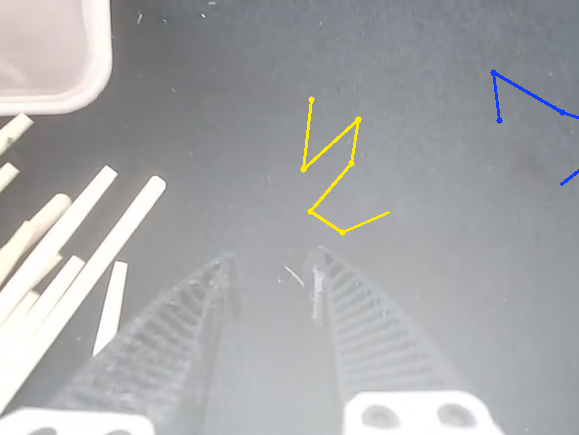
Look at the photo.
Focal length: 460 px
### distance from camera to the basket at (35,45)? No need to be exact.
152 mm

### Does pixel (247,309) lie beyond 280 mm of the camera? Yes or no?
no

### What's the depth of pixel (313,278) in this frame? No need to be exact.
124 mm

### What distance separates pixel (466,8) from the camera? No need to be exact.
172 mm

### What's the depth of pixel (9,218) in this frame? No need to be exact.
148 mm

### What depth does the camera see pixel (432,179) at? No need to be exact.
159 mm

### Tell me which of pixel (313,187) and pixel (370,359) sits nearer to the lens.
pixel (370,359)

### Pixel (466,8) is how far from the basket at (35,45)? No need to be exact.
153 mm

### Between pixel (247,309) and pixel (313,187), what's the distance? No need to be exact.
46 mm

